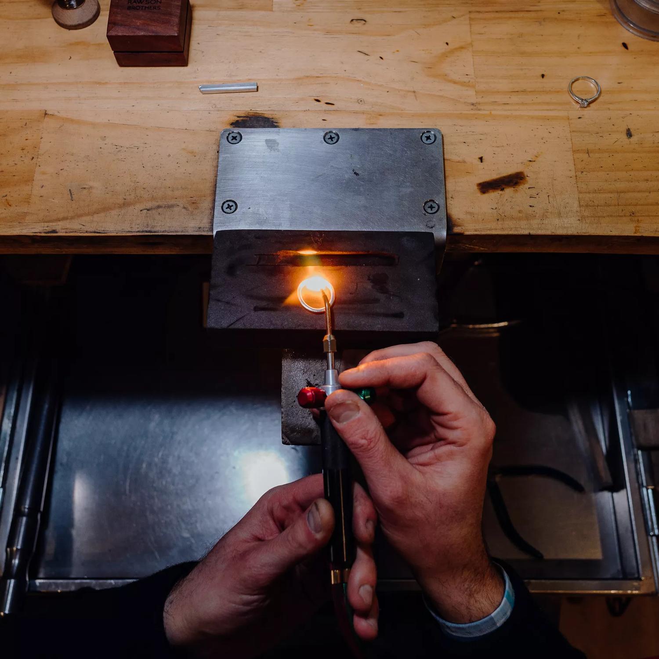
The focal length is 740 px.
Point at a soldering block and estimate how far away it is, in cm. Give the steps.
Position in the image: (354, 273)
Endpoints: (211, 284), (435, 287)
Apparent size = √((435 - 211)² + (287 - 284)²) = 224 px
Physical size ≈ 13.7 cm
Depth = focal length × physical size / apparent size = 740 × 13.7 / 224 = 45.3 cm
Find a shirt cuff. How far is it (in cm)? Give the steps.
Position in the image: (483, 622)
Endpoints: (445, 633), (514, 599)
Apparent size = √((514 - 445)² + (633 - 599)²) = 77 px
Physical size ≈ 5.3 cm
Depth = focal length × physical size / apparent size = 740 × 5.3 / 77 = 50.9 cm
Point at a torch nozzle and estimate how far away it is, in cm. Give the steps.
Position in the image: (329, 334)
Endpoints: (324, 291), (331, 370)
Apparent size = √((331 - 324)² + (370 - 291)²) = 79 px
Physical size ≈ 4.6 cm
Depth = focal length × physical size / apparent size = 740 × 4.6 / 79 = 43.1 cm
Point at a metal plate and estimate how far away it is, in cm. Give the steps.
Position in the image: (331, 181)
Endpoints: (219, 179), (442, 181)
Apparent size = √((442 - 219)² + (181 - 179)²) = 223 px
Physical size ≈ 14.5 cm
Depth = focal length × physical size / apparent size = 740 × 14.5 / 223 = 48.1 cm
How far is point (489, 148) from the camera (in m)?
0.49
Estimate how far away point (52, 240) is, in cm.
47.6
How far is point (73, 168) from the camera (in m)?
0.49
